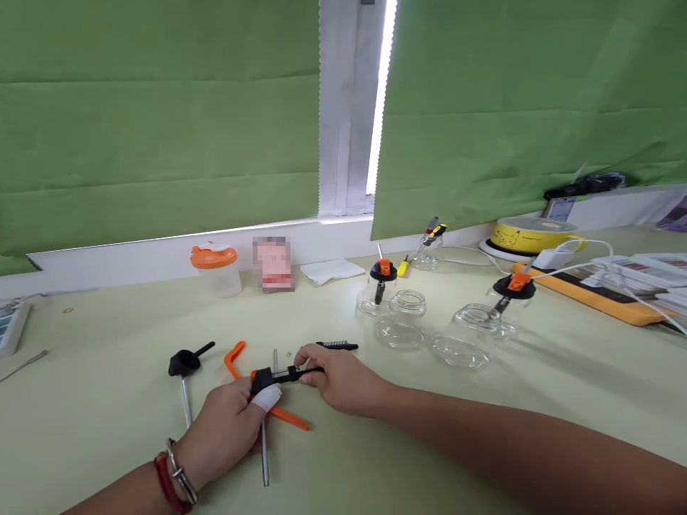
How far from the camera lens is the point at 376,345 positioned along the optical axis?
0.382 m

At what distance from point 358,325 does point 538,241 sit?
0.547 m

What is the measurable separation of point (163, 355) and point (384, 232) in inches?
23.77

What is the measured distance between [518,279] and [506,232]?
1.266 feet

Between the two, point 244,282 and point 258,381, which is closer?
point 258,381

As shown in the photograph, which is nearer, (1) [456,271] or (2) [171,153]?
(2) [171,153]

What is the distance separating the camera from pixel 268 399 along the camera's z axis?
9.49 inches

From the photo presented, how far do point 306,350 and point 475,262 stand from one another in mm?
558

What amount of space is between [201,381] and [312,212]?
48.7 centimetres

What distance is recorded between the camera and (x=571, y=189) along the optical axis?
0.834m

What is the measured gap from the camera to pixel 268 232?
0.542 metres

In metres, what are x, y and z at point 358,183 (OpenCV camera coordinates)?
(0.034, -0.263, 0.631)

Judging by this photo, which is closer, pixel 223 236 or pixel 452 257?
pixel 223 236

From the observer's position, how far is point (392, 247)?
0.683 m

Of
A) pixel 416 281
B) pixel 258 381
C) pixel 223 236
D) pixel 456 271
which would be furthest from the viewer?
pixel 456 271

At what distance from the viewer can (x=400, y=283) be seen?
1.838 feet

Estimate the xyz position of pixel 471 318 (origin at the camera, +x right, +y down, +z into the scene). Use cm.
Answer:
(15.6, 10.2, 33.0)

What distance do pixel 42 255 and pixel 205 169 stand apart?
1.503 ft

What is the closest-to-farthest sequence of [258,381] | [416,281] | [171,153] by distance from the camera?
[258,381] < [171,153] < [416,281]

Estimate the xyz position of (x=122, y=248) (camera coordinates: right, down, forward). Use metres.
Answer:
(-0.476, -0.027, 0.409)

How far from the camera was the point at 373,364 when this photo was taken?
0.347 metres

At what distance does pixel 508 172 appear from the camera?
0.707 m

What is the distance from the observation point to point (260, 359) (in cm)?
33.3
